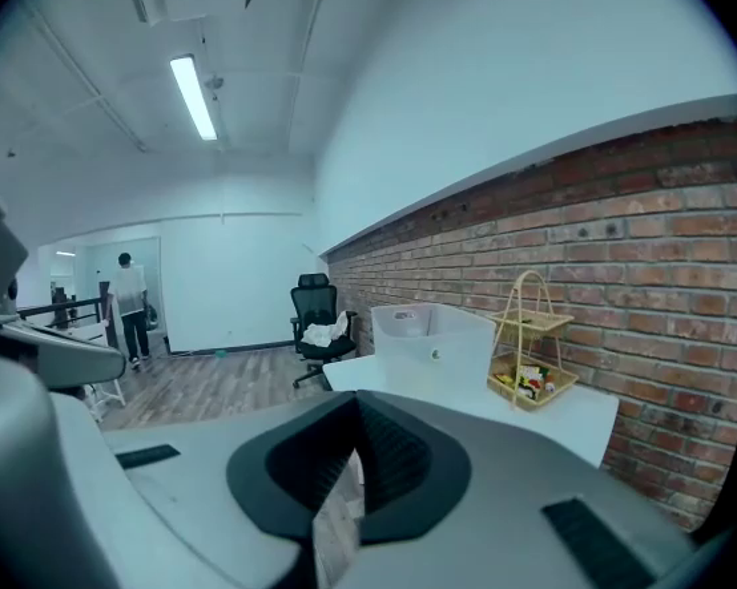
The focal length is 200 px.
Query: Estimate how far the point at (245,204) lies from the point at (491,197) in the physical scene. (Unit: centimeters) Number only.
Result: 304
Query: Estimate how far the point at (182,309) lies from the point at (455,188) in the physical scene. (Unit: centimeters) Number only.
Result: 344
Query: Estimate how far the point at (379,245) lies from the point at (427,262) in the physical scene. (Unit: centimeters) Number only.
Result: 53
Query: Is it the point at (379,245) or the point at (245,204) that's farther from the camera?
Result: point at (245,204)
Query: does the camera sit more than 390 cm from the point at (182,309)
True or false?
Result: False
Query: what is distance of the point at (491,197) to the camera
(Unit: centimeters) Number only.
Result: 64
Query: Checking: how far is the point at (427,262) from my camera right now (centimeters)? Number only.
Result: 102
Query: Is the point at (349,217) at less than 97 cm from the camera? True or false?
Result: False
